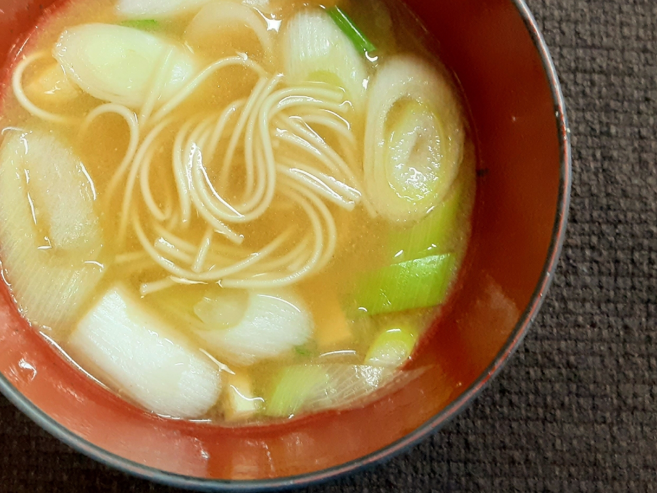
> Next: overall length of the tangled noodle nest. (Unit: metres) Return JSON.
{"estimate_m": 0.068}
> How much is the distance from the tangled noodle nest at x=228, y=179 to the sliced long onion at x=45, y=227 (metres)? Return JSON.
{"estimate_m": 0.038}
